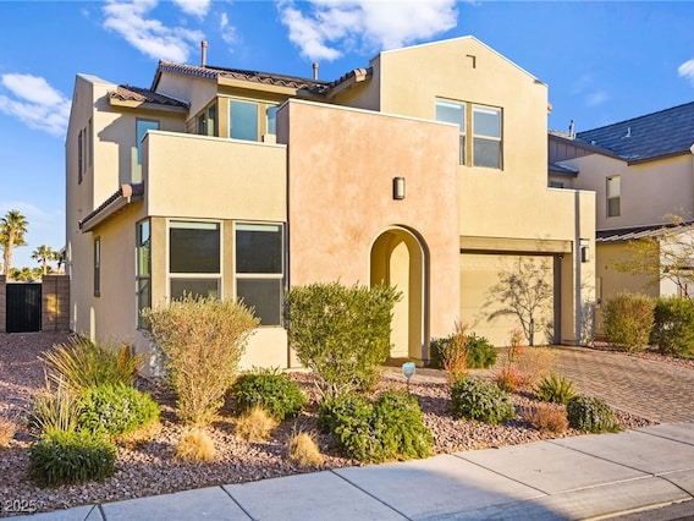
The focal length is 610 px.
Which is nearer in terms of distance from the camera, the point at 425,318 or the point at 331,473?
the point at 331,473

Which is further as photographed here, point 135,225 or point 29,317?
point 29,317

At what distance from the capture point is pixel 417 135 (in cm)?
1344

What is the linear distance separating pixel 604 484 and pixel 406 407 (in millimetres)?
2426

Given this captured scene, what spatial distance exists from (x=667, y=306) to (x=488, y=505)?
13.0m

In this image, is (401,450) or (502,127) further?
(502,127)

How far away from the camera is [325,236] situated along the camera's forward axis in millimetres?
12339

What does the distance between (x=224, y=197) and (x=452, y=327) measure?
5938 mm

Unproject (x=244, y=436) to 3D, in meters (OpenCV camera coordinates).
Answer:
(-1.30, 2.23, 7.74)

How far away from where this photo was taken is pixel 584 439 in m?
8.17

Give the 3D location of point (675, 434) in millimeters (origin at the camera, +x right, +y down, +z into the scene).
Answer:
(4636, 2460, 8470)

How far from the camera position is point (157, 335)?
8289 millimetres

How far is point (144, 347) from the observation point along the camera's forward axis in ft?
36.7

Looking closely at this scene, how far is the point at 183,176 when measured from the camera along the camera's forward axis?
11.1 meters

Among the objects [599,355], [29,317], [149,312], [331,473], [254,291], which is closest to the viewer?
[331,473]

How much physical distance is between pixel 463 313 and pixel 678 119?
13132 millimetres

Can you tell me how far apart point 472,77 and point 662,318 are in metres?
8.27

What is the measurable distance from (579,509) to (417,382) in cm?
552

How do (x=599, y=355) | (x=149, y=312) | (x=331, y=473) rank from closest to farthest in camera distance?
(x=331, y=473) → (x=149, y=312) → (x=599, y=355)

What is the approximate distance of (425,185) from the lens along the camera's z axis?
44.4 ft

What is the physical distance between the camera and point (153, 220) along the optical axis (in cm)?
1088

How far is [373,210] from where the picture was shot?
506 inches

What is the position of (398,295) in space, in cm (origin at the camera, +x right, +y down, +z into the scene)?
(84, 56, 972)
